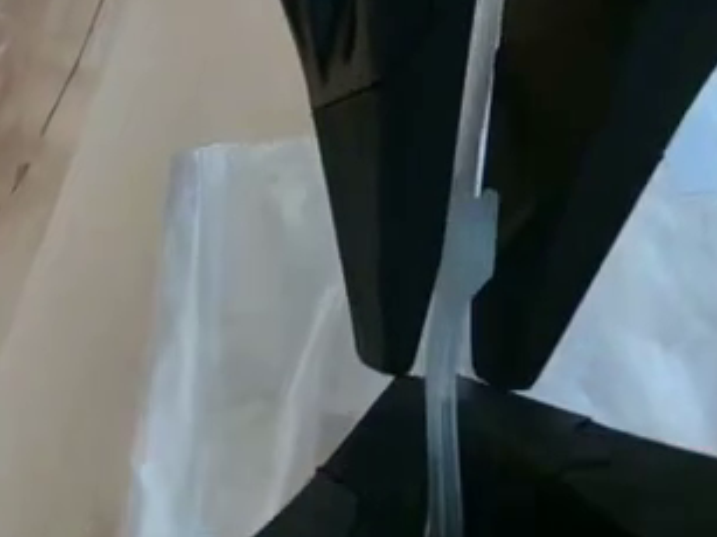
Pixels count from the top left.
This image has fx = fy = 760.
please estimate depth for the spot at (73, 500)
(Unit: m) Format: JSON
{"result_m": 0.192}
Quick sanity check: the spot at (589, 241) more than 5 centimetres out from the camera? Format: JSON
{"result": true}
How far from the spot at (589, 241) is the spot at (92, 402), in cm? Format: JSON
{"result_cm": 15.4}
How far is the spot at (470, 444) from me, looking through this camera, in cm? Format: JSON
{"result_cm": 8.2}
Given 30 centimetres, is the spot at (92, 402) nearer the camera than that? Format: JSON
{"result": true}
